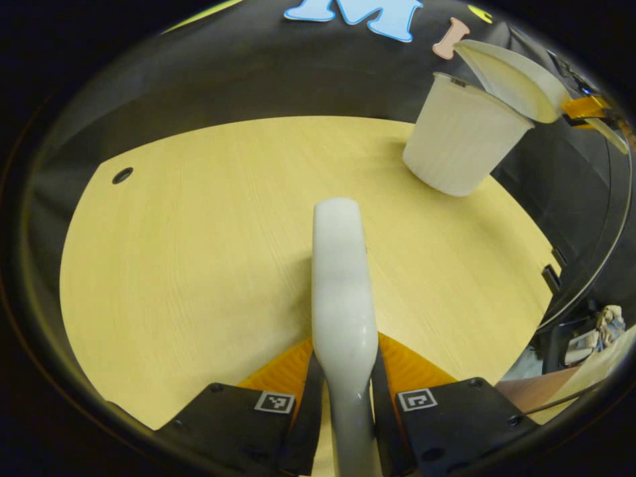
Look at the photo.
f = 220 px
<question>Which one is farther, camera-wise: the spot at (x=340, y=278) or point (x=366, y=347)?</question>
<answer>spot at (x=340, y=278)</answer>
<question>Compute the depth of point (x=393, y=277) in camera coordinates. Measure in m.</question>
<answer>0.268</answer>
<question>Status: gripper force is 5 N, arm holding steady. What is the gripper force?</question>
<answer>The gripper force is 5 N.</answer>
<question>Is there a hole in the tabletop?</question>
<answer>Yes, there is a small dark hole near one corner of the table.</answer>
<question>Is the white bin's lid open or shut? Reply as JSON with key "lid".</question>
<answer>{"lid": "open"}</answer>
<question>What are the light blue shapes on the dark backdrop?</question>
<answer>Cut-out letters</answer>
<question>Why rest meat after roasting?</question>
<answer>Resting lets the juices settle back through the meat, so less is lost when it is cut.</answer>
